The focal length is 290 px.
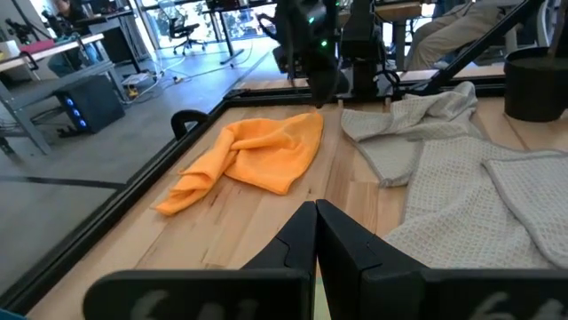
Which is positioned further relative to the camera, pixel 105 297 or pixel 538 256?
pixel 538 256

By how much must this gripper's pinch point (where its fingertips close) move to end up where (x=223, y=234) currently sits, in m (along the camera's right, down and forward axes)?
(-0.099, 0.081, 0.292)

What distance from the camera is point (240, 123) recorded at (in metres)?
0.614

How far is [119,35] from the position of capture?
408.7cm

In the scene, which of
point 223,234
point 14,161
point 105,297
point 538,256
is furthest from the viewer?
point 14,161

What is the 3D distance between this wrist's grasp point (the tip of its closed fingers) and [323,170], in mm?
378

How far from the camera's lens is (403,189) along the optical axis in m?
0.416

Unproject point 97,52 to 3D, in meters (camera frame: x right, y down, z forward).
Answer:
(-2.232, -1.304, 3.350)

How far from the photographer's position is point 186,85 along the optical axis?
3954 mm

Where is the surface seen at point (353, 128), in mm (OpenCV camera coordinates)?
(131, -67, 562)

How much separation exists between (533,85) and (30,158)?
12.333ft

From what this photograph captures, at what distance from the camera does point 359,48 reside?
0.594 metres

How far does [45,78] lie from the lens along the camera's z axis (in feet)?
9.714

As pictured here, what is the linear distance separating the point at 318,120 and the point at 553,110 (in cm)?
41.1

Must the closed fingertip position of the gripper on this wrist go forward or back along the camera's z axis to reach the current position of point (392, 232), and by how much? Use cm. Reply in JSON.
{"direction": "forward", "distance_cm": 22.3}

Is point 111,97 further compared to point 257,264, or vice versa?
point 111,97

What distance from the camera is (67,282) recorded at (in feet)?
1.239

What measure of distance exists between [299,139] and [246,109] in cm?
25.9

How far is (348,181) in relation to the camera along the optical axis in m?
0.449

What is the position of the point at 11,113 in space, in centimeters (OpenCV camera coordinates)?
(-258.0, -46.3, 266.5)

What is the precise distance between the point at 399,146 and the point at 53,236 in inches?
85.12

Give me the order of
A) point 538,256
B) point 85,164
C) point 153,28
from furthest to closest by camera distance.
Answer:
point 153,28 → point 85,164 → point 538,256

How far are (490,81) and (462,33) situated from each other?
5.737ft

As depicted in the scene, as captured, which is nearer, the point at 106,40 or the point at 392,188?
the point at 392,188

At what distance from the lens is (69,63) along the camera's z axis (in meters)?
3.289

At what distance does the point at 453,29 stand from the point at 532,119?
1.959 meters

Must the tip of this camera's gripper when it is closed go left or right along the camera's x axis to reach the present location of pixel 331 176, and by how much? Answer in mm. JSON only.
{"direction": "right", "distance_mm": 62}
